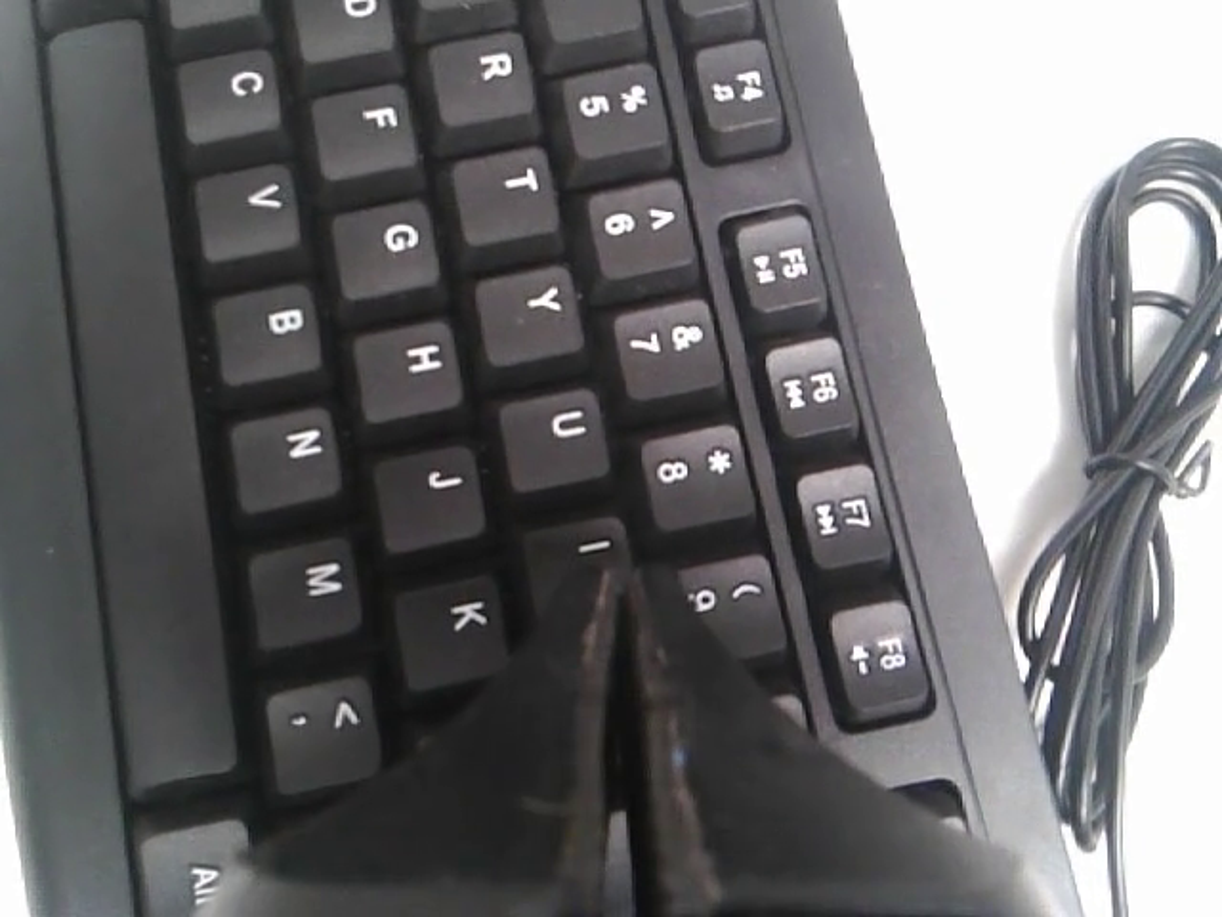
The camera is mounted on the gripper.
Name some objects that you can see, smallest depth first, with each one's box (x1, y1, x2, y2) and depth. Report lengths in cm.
black keyboard: [0, 0, 1073, 917], 14.1 cm
coiled black cable: [1018, 139, 1222, 917], 14.3 cm

